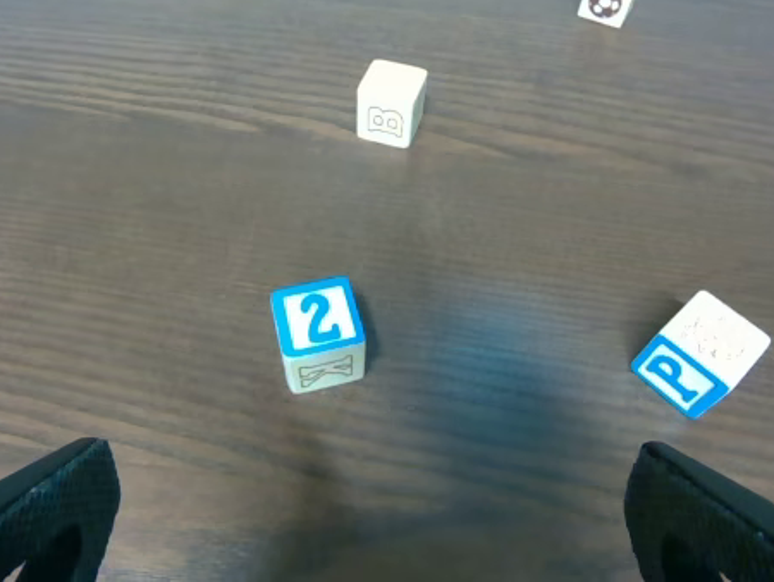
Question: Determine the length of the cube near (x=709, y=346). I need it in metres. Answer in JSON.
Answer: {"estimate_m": 0.041}

